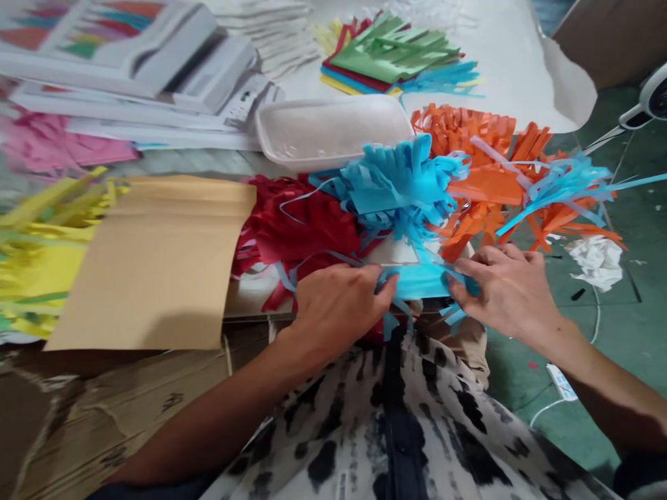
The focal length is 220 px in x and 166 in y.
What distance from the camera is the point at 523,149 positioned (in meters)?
0.293

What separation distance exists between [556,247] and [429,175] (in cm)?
23.6

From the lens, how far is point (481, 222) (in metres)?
0.276

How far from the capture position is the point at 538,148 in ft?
0.953

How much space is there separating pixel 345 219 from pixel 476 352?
46.1 centimetres

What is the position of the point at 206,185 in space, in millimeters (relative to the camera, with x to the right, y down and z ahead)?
(-145, -102, 309)

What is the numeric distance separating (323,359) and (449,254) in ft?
0.706

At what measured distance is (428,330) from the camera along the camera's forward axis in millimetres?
456

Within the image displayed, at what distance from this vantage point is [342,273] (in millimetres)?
217

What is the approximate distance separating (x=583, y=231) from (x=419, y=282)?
26.7cm

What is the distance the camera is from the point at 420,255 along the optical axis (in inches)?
10.95

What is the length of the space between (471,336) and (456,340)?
0.036 meters

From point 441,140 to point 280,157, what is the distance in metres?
0.236

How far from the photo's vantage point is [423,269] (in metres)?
0.272

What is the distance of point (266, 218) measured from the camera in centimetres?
28.1

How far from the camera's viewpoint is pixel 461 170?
0.239m

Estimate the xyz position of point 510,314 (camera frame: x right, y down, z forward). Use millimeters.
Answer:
(169, 84, 176)

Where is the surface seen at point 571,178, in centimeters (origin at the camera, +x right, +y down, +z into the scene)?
(30.6, -12.6, 21.8)
